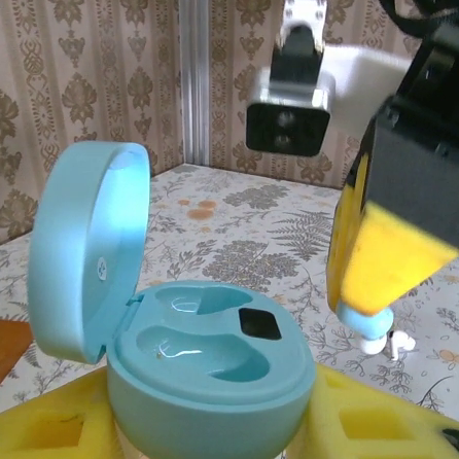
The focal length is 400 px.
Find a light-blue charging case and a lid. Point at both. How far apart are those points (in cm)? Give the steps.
Light-blue charging case: at (214, 346), depth ≈ 8.0 cm
Lid: at (89, 236), depth ≈ 5.7 cm
Offset in the image plane ≈ 2.8 cm
Depth offset = 8.0 − 5.7 = 2.3 cm
Straight-line distance = √(offset in the image plane² + depth offset²) = √(2.8² + 2.3²) = 3.6 cm
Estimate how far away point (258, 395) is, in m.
0.060
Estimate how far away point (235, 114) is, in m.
0.809
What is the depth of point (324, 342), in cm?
35.2
